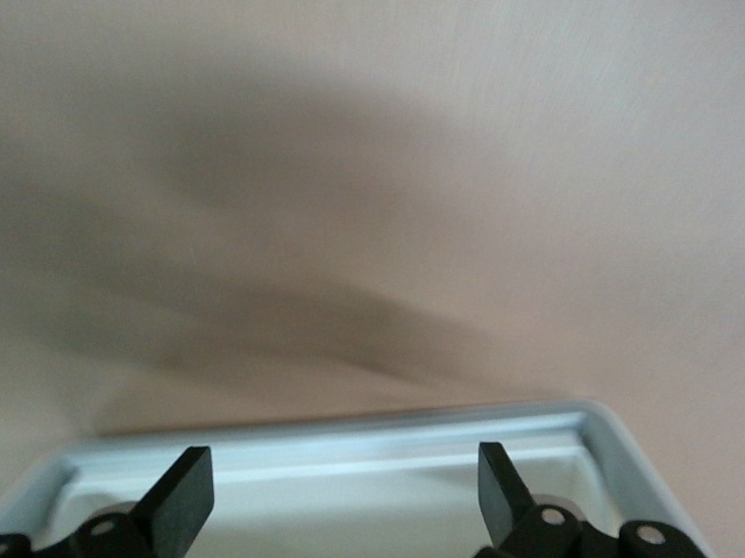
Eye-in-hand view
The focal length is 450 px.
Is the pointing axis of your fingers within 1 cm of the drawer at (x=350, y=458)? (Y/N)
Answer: N
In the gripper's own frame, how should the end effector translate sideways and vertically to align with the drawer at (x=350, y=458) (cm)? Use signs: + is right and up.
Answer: (-0.2, -2.9)
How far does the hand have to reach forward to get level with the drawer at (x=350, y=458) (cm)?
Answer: 5.6
